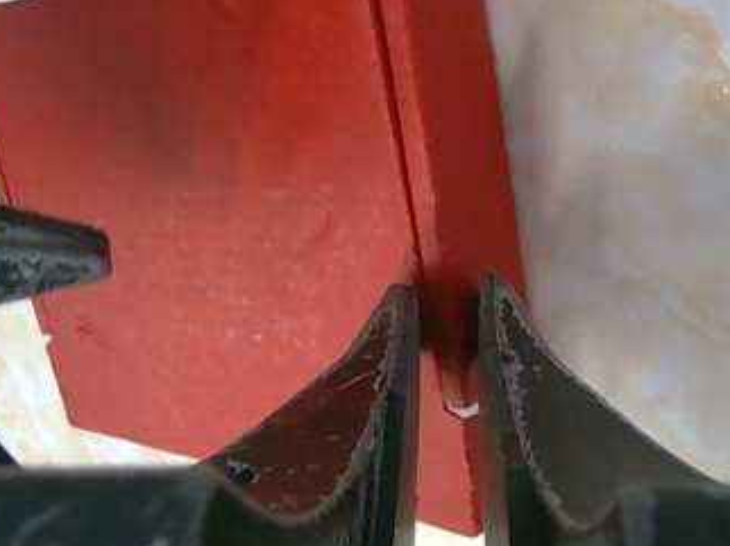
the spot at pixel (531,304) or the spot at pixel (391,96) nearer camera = the spot at pixel (391,96)
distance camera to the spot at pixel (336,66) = 0.140 meters
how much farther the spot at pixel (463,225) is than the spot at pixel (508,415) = 0.054 meters
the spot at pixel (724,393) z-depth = 0.145 meters
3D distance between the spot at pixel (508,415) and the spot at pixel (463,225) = 0.058 meters
